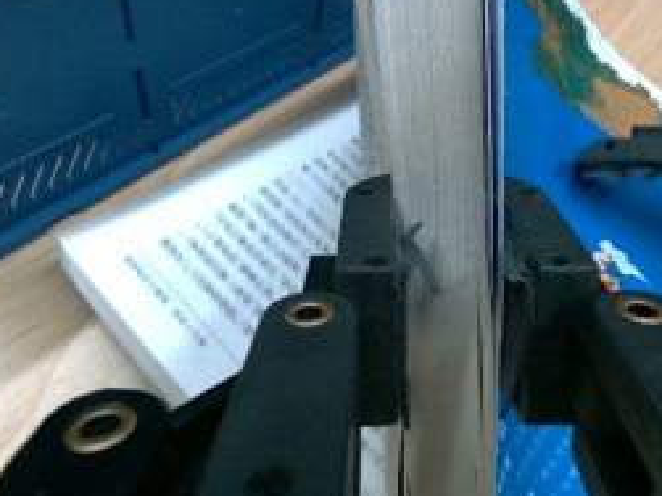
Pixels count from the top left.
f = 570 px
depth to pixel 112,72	191 mm.
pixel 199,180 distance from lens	221 mm.
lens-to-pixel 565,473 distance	178 mm.
